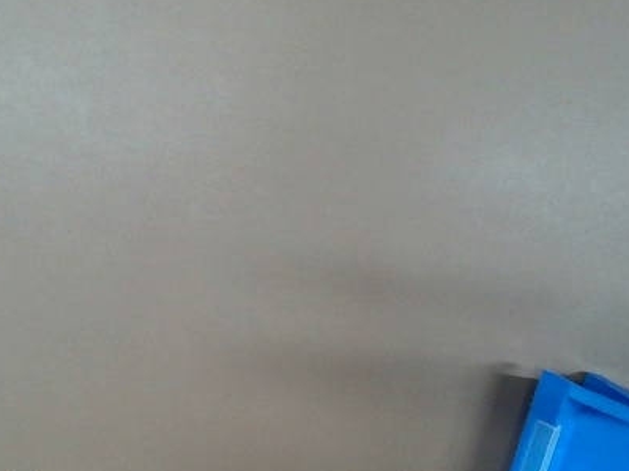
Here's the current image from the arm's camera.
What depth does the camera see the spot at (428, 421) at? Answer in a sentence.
Its depth is about 26.0 inches.
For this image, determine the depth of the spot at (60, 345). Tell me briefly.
23.8 inches, roughly.
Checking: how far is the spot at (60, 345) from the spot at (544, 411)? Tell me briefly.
Approximately 19.9 inches.
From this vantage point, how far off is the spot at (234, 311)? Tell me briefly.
About 24.6 inches from the camera.
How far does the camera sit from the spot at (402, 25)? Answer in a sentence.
That's 24.6 inches.
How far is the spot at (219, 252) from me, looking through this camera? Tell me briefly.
Looks like 24.4 inches.
